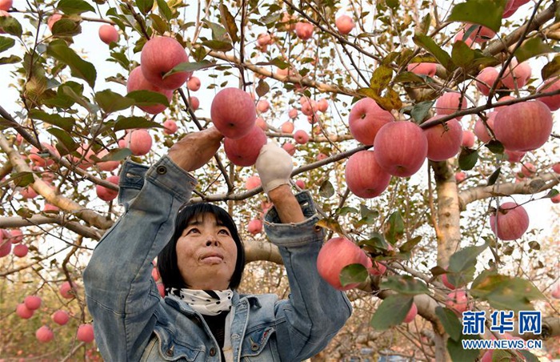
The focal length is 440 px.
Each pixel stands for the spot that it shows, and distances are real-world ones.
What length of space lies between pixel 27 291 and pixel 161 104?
10077 mm

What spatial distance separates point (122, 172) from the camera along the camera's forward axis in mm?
1346

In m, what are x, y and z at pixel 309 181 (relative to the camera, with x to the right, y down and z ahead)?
(0.28, 0.00, 4.26)

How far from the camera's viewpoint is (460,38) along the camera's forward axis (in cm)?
195

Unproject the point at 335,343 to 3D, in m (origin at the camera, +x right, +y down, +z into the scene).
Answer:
(0.71, 2.07, 5.58)

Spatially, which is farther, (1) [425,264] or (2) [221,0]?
(1) [425,264]

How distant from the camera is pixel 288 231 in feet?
4.25

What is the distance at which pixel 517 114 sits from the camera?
1038 millimetres

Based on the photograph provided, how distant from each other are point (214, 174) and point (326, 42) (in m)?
1.61

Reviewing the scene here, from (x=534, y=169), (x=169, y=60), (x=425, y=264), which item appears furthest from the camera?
(x=534, y=169)

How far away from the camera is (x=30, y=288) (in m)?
9.20

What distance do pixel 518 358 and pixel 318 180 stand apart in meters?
2.79

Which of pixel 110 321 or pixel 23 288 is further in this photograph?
pixel 23 288

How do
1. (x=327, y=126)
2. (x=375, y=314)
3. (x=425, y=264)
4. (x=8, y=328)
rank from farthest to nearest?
(x=8, y=328) → (x=327, y=126) → (x=425, y=264) → (x=375, y=314)

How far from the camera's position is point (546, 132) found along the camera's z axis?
1.06 meters

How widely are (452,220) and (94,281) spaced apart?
2176 millimetres

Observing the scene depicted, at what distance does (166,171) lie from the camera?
1172 millimetres

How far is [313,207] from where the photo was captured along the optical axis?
1.41 metres

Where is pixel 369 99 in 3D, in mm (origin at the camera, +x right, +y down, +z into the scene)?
(249, -227, 1218)

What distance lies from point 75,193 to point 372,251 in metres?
2.38

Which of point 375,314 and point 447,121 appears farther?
point 447,121

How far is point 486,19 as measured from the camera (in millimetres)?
815

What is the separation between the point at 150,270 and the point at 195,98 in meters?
2.28
